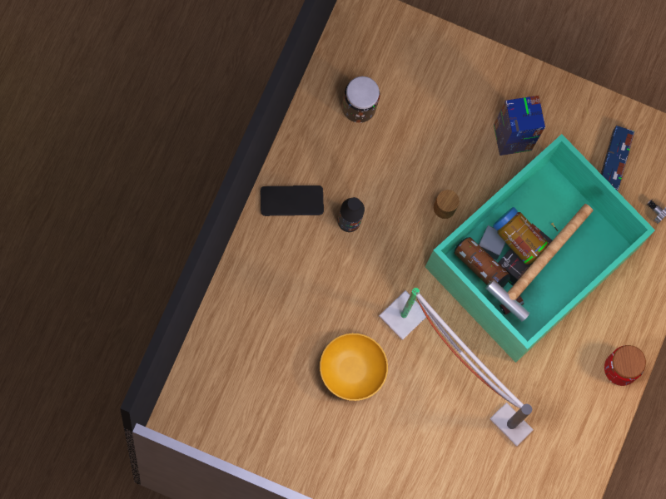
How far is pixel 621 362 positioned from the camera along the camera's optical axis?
4.732 meters

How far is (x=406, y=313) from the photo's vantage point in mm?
4758

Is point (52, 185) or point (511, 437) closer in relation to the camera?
point (511, 437)

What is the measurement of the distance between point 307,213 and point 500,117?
491 millimetres

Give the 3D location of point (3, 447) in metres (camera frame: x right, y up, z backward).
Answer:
(-0.830, -0.501, -5.356)

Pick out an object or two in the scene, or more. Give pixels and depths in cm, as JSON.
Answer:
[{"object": "jar", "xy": [520, 235], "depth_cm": 472.4}]

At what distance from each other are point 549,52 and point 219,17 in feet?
2.910

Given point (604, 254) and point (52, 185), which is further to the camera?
point (52, 185)

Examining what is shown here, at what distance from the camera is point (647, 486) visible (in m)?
5.444

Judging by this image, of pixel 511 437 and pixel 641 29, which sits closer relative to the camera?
pixel 511 437

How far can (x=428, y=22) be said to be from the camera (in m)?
4.985

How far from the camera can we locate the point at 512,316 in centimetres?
483.4

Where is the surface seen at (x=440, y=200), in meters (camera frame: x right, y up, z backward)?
(0.244, 0.112, -4.818)

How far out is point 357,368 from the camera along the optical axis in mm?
4781

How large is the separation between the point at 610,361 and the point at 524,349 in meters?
0.217

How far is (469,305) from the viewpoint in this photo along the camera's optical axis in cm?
478.1

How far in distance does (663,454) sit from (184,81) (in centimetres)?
158.2

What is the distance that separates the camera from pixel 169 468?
15.709 ft
